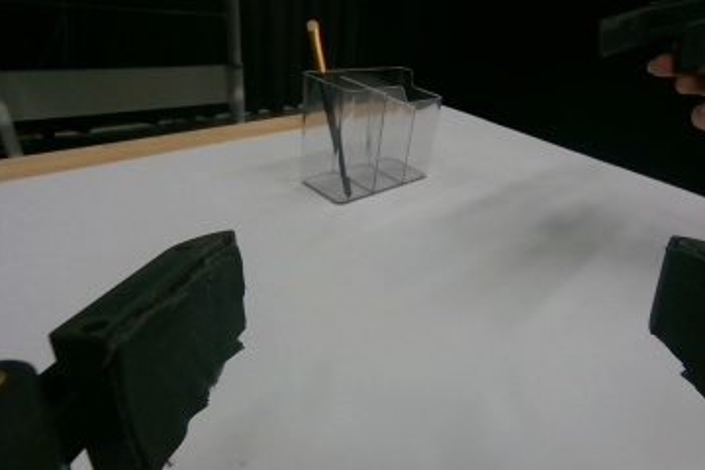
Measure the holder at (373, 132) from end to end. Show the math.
Real size ≈ 13.2 cm
Endpoints: (302, 135), (433, 135)
Apparent size = 433 − 302 = 131 px
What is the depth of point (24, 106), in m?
1.36
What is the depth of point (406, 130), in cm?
40.2
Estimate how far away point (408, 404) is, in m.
0.21
